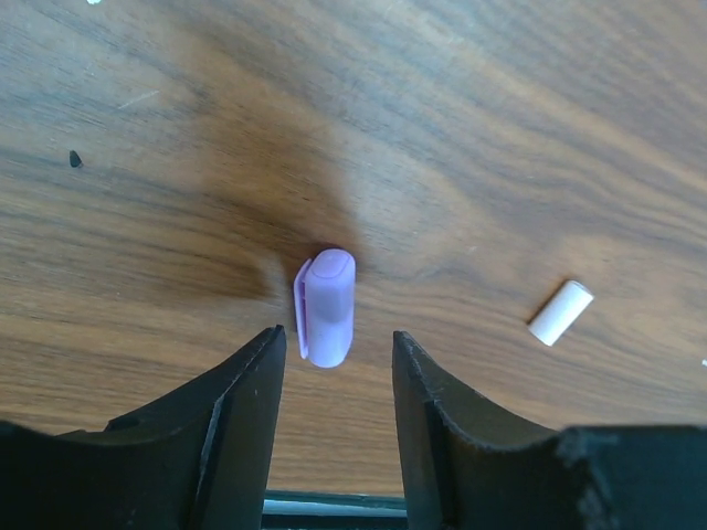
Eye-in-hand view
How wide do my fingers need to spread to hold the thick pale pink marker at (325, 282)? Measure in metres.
My estimate is 0.022 metres.
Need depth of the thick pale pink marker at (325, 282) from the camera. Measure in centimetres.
It's roughly 14.3 centimetres from the lens.
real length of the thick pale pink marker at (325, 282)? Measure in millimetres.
44 millimetres end to end.
